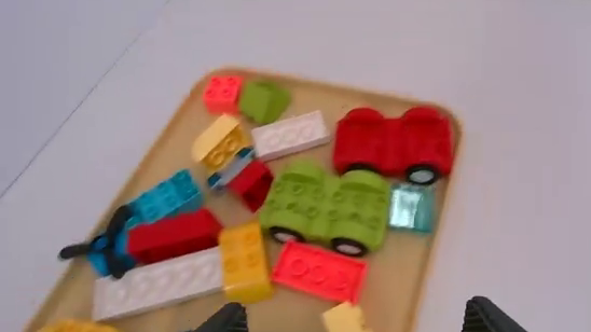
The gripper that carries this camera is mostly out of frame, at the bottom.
<question>What lateral correction lines the TCP up with the yellow-orange block at (220,141) in cm? Round it. Spell it out.</question>
<answer>eleven centimetres left</answer>
<question>What lateral correction lines the TCP up with the white block at (292,136) in cm? Round it. Spell it out.</question>
<answer>five centimetres left</answer>
<question>What lateral correction lines the TCP up with the yellow block at (245,261) in cm? Round it. Spell it out.</question>
<answer>eight centimetres left</answer>
<question>So is the red block at (321,271) left of the fingers, or right of them?</question>
<answer>left</answer>
<question>Along the approach direction, how far must the gripper still advance to reach the white block at (292,136) in cm? Round it. Spell it out.</question>
<answer>twenty-seven centimetres</answer>
<question>How far in the gripper's pointing direction does the red block at (321,271) lie beyond the fingertips in cm? Round it. Spell it out.</question>
<answer>seventeen centimetres</answer>
<question>How far should I advance the hand so its fingertips are level with the yellow block at (245,261) in cm? Round it. Spell it out.</question>
<answer>seventeen centimetres</answer>
